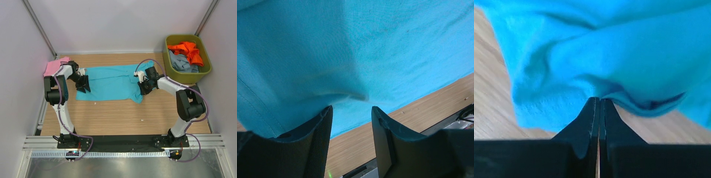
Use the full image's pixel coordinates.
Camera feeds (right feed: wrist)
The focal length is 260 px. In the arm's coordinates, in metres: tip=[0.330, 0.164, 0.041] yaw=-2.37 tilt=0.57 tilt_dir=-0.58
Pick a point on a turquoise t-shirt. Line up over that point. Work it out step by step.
Turquoise t-shirt: at (656, 2)
Going straight down, the gripper lands at: (603, 95)
Gap right in the image ≈ 0.030 m
Gap up in the image ≈ 0.058 m
Image right, in the arm's axes = (cos(yaw), sin(yaw)) = (cos(-2.37), sin(-2.37)) = (-0.717, -0.697)
Image up, in the arm's axes = (-sin(yaw), cos(yaw)) = (0.697, -0.717)
Move = gap right × image right + gap up × image up = 0.030 × (-0.717, -0.697) + 0.058 × (0.697, -0.717) = (0.019, -0.062) m
New position = tip + move = (0.330, 0.164) + (0.019, -0.062) = (0.349, 0.102) m
Length of the move = √(0.019² + (-0.062)²) = 0.065 m
Lined up to begin with (within 0.02 m)? 0.065 ≥ 0.02, so no
